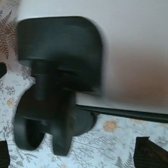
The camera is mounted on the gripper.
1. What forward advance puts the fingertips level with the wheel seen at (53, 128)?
0.038 m
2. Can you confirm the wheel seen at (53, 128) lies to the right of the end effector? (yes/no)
no
